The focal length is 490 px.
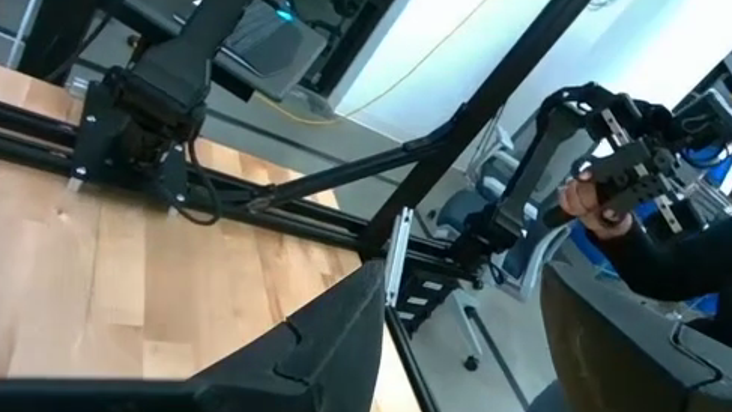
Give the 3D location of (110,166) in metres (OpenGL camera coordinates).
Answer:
(-0.292, 0.047, -0.587)

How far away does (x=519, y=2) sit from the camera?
9.495 ft

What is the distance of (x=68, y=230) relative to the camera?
520 millimetres

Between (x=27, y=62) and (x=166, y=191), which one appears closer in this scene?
(x=166, y=191)

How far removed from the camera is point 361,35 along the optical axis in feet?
10.654

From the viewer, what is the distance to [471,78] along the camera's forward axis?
3197 millimetres

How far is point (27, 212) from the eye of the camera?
1.666 feet

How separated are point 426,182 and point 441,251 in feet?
0.821

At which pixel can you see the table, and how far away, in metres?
(122, 275), 0.516 metres

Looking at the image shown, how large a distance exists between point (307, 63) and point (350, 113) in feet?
7.129

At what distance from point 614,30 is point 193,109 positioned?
3252 mm

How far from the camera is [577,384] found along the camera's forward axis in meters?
0.078

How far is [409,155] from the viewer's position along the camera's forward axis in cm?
70.8

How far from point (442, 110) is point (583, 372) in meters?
3.373

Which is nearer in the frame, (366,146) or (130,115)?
(130,115)

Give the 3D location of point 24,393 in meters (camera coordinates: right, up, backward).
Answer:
(-0.026, -0.014, -0.040)

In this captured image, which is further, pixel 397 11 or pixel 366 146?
pixel 366 146

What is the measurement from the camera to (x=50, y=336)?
431mm
